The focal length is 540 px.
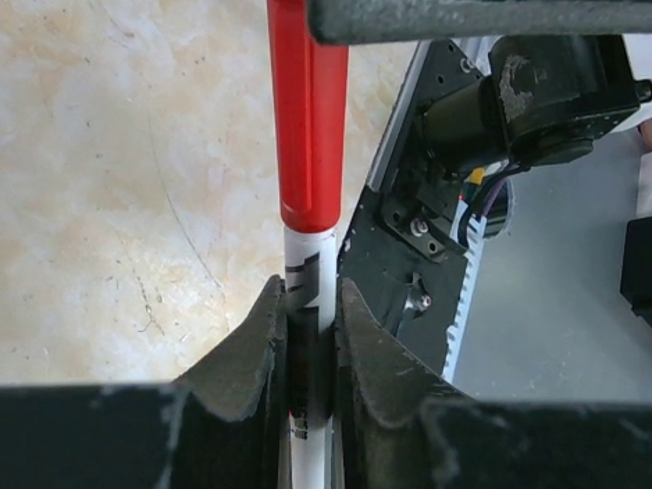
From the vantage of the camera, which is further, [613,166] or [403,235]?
[613,166]

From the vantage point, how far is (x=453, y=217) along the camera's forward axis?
0.428 meters

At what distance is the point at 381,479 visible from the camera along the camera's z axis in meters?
0.053

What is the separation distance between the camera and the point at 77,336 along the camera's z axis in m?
0.248

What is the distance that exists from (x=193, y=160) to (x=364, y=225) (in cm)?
13.0

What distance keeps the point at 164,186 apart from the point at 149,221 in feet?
0.070

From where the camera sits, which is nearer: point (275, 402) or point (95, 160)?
point (275, 402)

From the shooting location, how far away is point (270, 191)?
331mm

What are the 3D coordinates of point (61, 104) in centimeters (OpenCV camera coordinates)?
(-12.9, -6.8, 25.8)

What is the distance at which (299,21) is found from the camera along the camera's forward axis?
71 mm

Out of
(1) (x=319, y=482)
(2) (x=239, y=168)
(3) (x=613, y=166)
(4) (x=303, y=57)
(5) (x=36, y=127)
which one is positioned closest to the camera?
(4) (x=303, y=57)

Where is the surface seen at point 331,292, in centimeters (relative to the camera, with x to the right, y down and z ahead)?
(0.1, 0.9, 10.7)

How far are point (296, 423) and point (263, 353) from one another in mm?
37

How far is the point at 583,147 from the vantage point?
0.326 m

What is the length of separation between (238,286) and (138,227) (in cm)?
6.5

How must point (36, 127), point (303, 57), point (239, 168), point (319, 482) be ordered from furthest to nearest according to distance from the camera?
1. point (239, 168)
2. point (36, 127)
3. point (319, 482)
4. point (303, 57)

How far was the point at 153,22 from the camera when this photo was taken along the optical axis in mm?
298

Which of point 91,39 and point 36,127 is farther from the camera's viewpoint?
point 91,39

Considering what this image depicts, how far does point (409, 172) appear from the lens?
401mm

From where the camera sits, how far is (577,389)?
0.512 metres

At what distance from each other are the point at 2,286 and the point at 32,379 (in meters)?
0.043

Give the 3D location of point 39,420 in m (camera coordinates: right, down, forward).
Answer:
(-0.018, 0.011, 0.033)

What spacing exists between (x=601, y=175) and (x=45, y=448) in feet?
2.253
